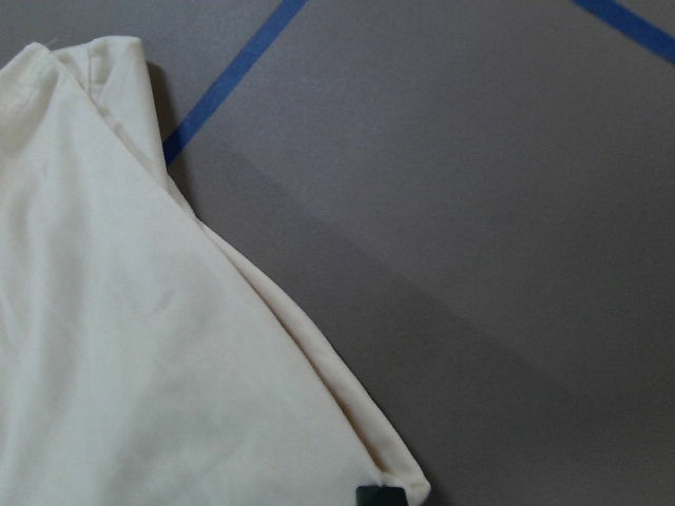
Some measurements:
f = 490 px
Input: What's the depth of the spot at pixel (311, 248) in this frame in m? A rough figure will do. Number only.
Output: 0.21
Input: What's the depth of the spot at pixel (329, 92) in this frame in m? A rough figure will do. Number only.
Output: 0.22
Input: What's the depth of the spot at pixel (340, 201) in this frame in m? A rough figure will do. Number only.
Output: 0.22
